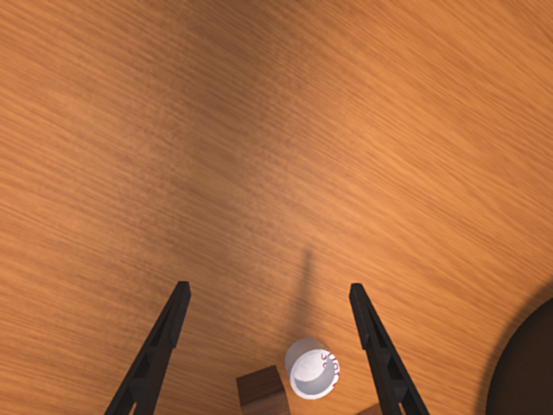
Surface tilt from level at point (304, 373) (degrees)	0
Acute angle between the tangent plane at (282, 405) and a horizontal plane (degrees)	0
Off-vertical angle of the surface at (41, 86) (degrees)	90
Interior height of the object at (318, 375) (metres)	0.012
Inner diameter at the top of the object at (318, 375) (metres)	0.026
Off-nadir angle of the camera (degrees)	14
